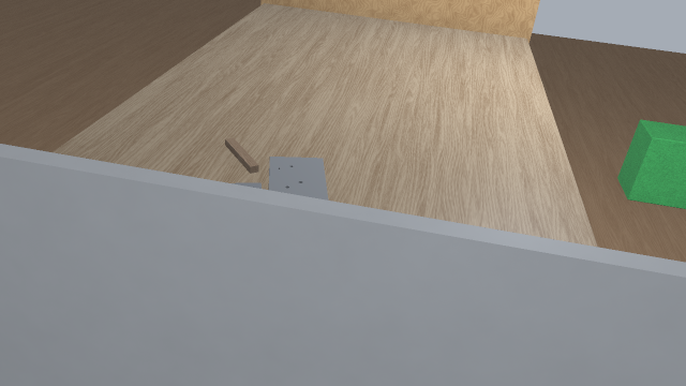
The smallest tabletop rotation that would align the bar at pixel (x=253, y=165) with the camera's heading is 34 degrees.
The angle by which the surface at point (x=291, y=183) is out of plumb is 90 degrees.
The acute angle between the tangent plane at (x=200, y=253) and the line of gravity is 0 degrees.
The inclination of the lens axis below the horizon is 31 degrees.
